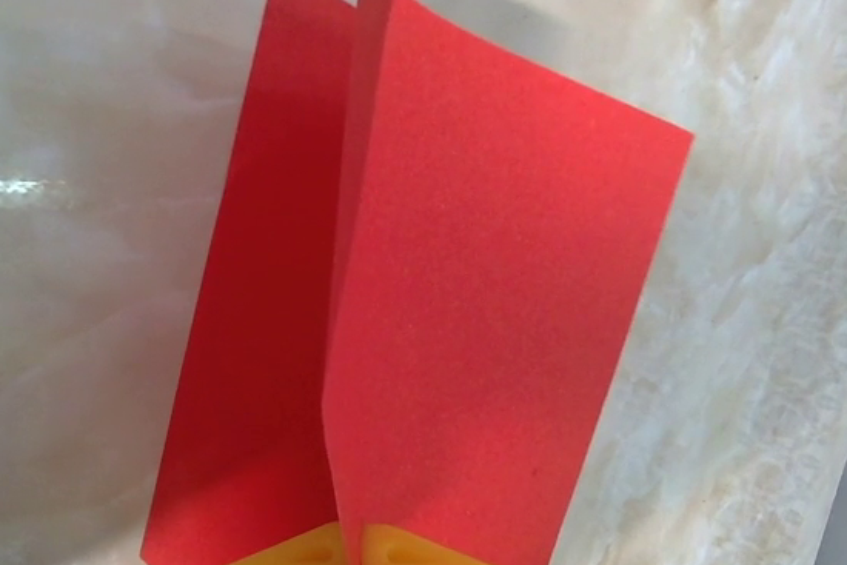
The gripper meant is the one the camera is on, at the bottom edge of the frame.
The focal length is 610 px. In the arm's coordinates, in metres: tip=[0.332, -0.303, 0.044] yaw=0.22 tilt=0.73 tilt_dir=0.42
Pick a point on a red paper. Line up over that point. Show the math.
Red paper: at (245, 484)
Where the gripper would land: (265, 480)
Offset right in the image: about -0.004 m
Offset up in the image: about 0.001 m
Image right, in the arm's axes = (cos(yaw), sin(yaw)) = (cos(0.22), sin(0.22)) = (0.976, 0.218)
Image up, in the arm's axes = (-sin(yaw), cos(yaw)) = (-0.218, 0.976)
Move = offset right * image right + offset up * image up = -0.004 * (0.976, 0.218) + 0.001 * (-0.218, 0.976) = (-0.004, 0.000) m
New position = tip + move = (0.332, -0.303) + (-0.004, 0.000) = (0.328, -0.303) m
Distance to move = sqrt((-0.004)^2 + 0.000^2) = 0.004 m
Lined up to begin with (within 0.02 m)? 0.004 < 0.02, so yes
